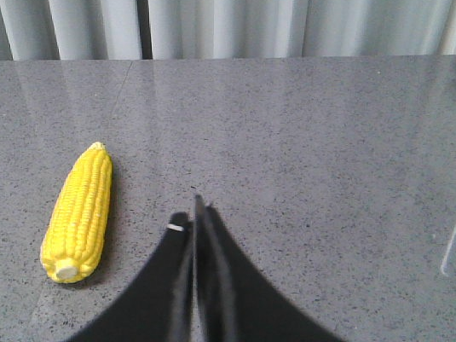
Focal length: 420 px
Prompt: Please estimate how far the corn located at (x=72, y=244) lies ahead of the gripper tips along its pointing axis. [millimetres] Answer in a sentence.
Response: Looking down the gripper's axis, the fingertips are behind the corn located at (x=72, y=244) by 188 millimetres.

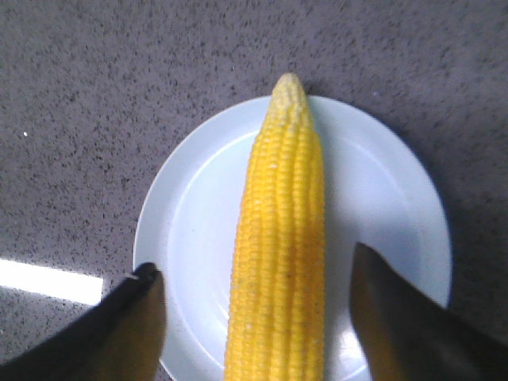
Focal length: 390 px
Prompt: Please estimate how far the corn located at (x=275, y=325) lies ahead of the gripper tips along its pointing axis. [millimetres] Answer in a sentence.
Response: Looking down the gripper's axis, the fingertips are behind the corn located at (x=275, y=325) by 49 millimetres.

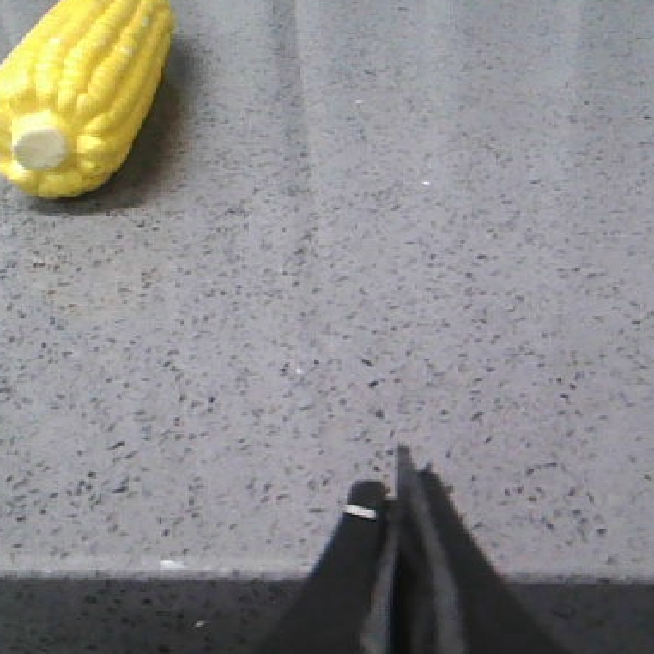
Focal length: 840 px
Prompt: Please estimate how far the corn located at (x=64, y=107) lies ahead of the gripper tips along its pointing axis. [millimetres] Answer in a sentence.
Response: Looking down the gripper's axis, the fingertips are behind the corn located at (x=64, y=107) by 173 millimetres.

